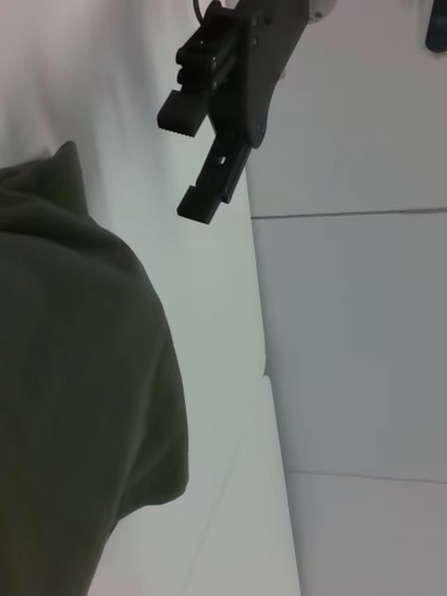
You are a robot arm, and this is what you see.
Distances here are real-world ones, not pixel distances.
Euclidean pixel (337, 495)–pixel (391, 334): 28.7 centimeters
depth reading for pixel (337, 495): 105.2 centimeters
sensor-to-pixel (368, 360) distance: 93.7 centimeters
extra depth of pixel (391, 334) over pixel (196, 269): 23.1 centimeters
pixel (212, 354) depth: 72.5 centimeters
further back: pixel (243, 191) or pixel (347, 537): Pixel (347, 537)
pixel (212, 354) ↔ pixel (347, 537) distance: 50.7 centimeters
